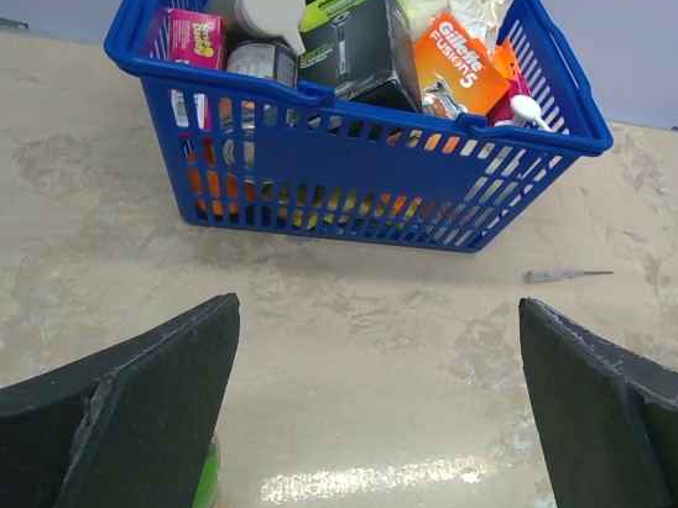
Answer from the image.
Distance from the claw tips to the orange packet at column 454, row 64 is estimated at 380 millimetres.
